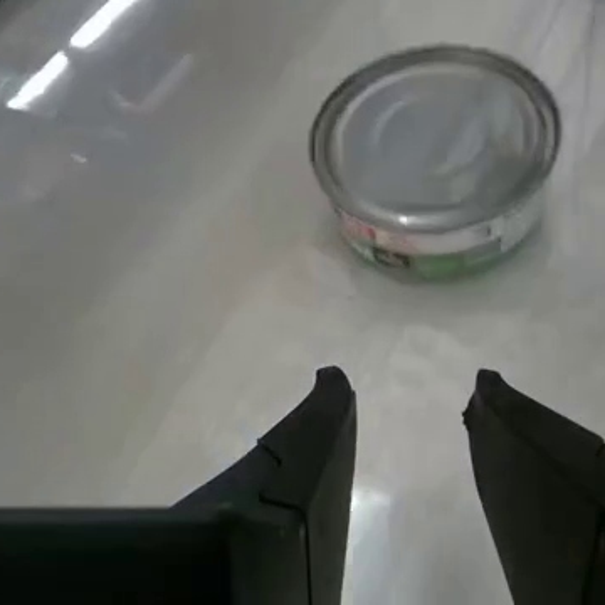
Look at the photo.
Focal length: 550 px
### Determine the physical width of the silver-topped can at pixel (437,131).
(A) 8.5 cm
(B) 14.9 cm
A

